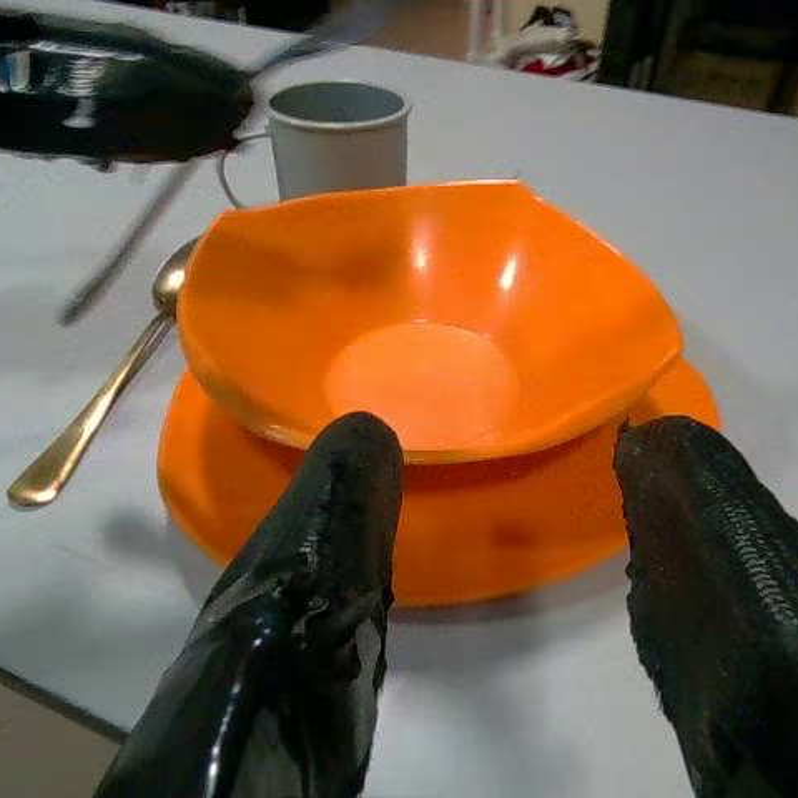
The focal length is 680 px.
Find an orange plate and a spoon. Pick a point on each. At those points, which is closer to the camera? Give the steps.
Orange plate: at (451, 311), depth ≈ 33.7 cm
Spoon: at (44, 477), depth ≈ 26.8 cm
Depths: 26.8 < 33.7
Closer: spoon
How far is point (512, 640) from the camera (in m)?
0.228
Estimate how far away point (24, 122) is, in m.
0.148
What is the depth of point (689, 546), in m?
0.073
